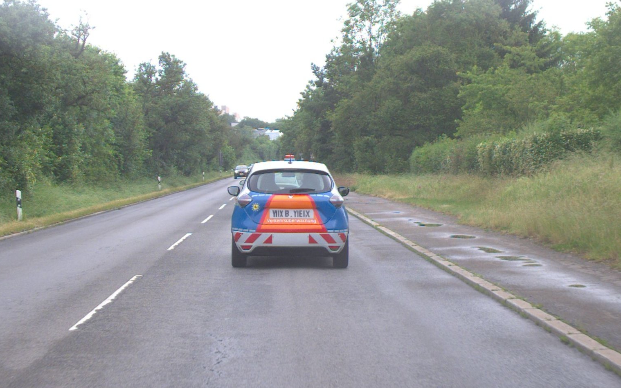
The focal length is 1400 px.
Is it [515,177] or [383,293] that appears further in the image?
[515,177]

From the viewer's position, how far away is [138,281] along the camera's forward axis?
1811 cm

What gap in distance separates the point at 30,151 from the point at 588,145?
2190cm

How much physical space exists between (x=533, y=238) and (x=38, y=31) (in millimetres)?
23360

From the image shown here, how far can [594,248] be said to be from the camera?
815 inches

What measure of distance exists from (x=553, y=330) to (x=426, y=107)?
222 feet

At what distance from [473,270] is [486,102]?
4829 centimetres

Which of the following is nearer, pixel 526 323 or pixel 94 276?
pixel 526 323

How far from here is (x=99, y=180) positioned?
246ft

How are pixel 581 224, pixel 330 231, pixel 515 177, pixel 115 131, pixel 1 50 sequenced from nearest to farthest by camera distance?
1. pixel 330 231
2. pixel 581 224
3. pixel 1 50
4. pixel 515 177
5. pixel 115 131

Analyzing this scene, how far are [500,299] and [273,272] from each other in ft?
14.7

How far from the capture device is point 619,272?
17.9 meters

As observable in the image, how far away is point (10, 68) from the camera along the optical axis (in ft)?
146

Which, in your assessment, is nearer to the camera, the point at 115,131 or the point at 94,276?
the point at 94,276

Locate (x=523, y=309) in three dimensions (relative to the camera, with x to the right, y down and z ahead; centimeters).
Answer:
(220, 119, 1456)

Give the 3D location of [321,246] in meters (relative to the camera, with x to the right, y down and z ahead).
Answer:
(0.15, 0.71, 18.99)

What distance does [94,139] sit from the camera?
2935 inches

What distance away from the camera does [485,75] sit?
6691 centimetres

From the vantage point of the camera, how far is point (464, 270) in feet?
64.6

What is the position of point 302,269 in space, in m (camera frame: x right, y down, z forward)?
(-0.11, 1.07, 19.90)

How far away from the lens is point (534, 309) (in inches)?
561

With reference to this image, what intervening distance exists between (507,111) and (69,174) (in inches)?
844

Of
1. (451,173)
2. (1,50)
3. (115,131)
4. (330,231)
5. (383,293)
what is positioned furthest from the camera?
(115,131)
